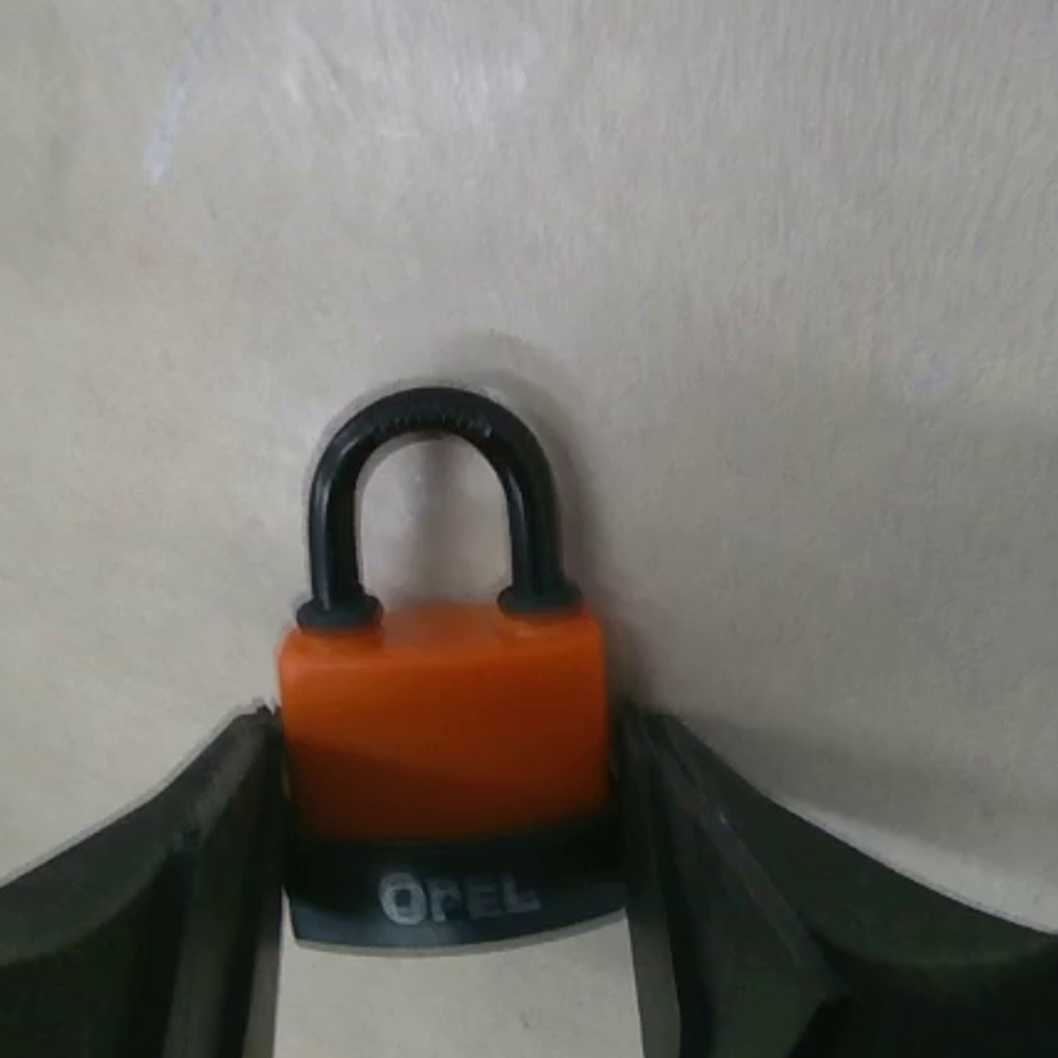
wondering how long the orange padlock @ 441,695 is
Give it in meters. Around 0.071 metres
Do you know how wide the orange padlock @ 441,695 is (meters)? Around 0.041 metres
Along the viewing direction, how far away is the orange padlock @ 441,695 (meters)? Around 0.135 metres
